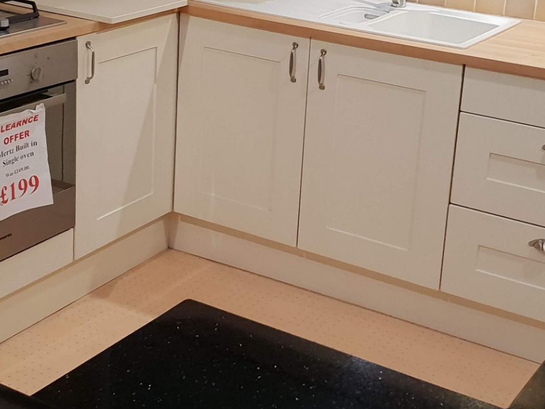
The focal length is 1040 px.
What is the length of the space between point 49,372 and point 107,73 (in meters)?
0.90

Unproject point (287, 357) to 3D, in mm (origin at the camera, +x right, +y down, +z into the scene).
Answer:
(19, 195, 1348)

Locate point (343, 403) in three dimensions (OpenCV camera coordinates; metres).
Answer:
(0.08, 0.23, 1.25)

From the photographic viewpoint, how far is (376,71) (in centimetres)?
313

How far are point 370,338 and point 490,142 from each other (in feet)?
2.41

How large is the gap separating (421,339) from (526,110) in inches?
32.3

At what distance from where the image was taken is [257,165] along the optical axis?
3.46 metres

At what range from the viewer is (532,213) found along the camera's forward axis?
304cm

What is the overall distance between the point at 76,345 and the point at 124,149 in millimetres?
639

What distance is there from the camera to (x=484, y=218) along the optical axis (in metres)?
3.11

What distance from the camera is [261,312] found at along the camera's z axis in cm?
342

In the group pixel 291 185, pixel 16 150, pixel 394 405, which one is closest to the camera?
pixel 394 405

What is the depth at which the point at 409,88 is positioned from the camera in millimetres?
3096

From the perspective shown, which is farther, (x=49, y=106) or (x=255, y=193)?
(x=255, y=193)

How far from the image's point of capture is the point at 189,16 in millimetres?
3422

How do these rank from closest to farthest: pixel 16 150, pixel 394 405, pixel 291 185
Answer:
pixel 394 405 → pixel 16 150 → pixel 291 185

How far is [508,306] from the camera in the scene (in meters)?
3.16

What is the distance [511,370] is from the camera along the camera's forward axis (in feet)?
10.4

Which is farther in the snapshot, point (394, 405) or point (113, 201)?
point (113, 201)

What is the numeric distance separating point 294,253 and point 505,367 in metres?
0.80

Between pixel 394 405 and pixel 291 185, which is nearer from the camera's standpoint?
pixel 394 405

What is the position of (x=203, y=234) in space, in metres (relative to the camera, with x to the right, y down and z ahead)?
(-0.25, 0.11, 3.74)

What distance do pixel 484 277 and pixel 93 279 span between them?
4.16 feet
